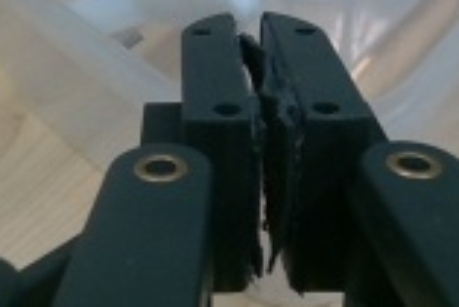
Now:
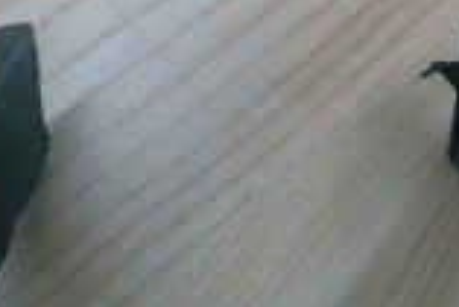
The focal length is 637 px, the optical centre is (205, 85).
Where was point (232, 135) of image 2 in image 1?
out of view
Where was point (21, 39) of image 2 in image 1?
on the gripper
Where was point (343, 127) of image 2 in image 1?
out of view
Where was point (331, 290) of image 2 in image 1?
out of view
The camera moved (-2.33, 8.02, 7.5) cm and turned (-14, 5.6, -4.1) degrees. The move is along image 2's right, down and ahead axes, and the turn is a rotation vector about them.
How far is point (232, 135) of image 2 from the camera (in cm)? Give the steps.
Match in image 1: out of view, so can't triangulate
Depth ≈ 10.8 cm
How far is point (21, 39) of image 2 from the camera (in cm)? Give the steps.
Match in image 1: it moves with the camera, so can't triangulate
Depth ≈ 8.9 cm
